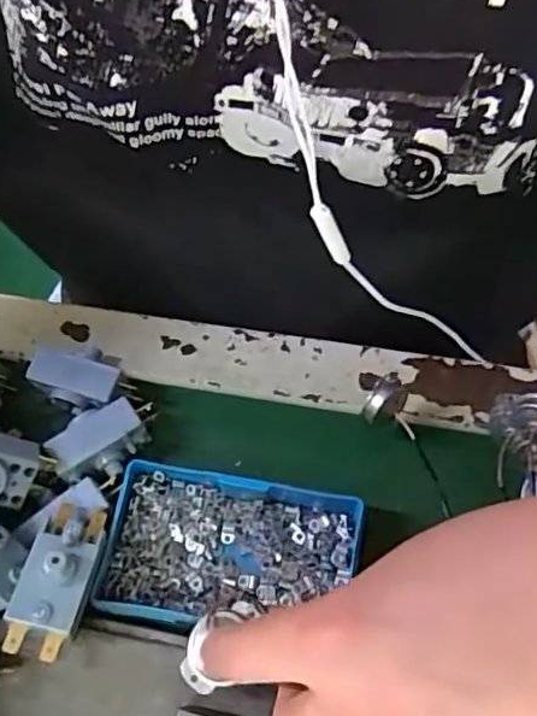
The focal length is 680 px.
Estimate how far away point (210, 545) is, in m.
0.312
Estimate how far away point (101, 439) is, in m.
0.331
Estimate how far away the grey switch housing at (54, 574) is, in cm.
28.9
